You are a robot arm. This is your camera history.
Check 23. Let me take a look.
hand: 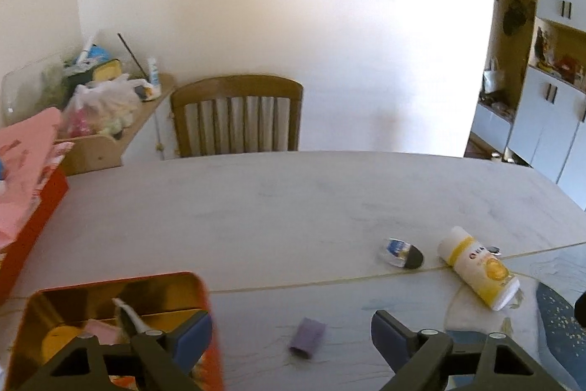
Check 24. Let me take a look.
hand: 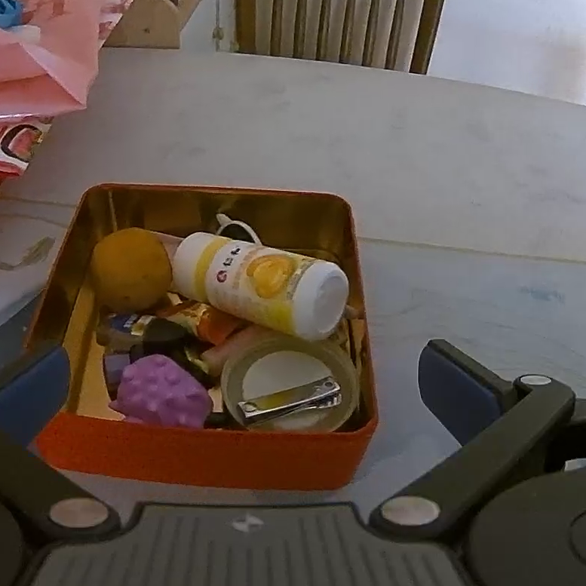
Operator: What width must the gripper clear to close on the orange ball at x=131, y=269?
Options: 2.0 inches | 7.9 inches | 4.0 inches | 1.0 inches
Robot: 2.0 inches
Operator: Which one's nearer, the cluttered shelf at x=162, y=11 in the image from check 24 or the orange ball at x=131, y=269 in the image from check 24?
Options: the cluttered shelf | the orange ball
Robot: the orange ball
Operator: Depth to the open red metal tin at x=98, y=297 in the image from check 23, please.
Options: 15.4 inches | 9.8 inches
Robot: 9.8 inches
